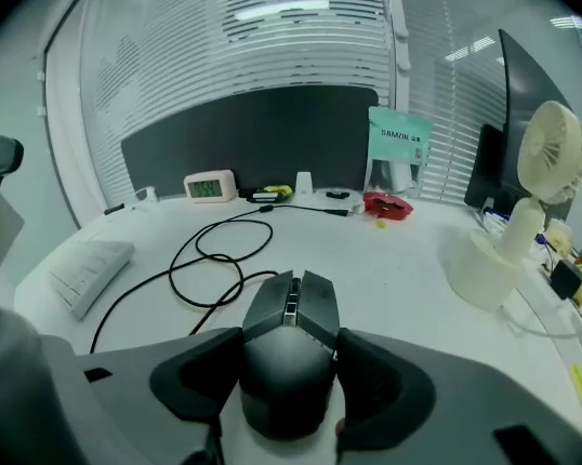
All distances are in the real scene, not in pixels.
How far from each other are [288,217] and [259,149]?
0.665 feet

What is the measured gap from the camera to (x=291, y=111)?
0.33m

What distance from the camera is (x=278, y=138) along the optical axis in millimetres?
361

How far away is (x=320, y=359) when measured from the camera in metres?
0.08

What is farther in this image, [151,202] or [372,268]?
[151,202]

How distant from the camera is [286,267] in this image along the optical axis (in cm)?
20.0

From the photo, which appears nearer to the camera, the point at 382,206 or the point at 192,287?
the point at 192,287

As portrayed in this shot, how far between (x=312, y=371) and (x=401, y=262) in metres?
0.19

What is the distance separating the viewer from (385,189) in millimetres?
373

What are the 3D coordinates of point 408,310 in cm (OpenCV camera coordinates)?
(12.2, 7.8, 13.7)

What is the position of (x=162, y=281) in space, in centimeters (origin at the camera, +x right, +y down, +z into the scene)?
(-17.5, 6.4, 18.2)

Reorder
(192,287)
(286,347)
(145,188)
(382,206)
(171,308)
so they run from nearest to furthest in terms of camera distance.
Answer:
(286,347)
(171,308)
(192,287)
(382,206)
(145,188)

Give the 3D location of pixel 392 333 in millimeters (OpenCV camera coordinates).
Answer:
(94, 91, 120)

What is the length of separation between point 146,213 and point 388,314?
0.62 m

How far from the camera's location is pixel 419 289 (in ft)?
0.51

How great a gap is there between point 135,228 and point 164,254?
22.5cm

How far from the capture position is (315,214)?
1.031ft

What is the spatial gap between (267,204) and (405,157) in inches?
13.62

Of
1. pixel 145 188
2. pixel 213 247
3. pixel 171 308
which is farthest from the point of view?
pixel 145 188

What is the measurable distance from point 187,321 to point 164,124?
527 mm

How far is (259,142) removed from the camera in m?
0.37

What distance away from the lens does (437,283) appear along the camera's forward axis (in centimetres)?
15.9

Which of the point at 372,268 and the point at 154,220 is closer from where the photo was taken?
the point at 372,268
